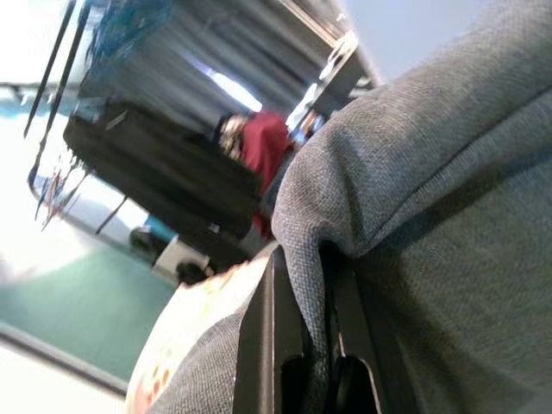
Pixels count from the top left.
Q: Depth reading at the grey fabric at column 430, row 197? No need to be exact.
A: about 8 cm
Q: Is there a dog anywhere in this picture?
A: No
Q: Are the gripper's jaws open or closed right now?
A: Closed or nearly closed
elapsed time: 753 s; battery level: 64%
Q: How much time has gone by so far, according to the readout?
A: The elapsed time is 753 seconds.
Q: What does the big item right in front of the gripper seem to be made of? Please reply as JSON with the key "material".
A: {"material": "fabric"}
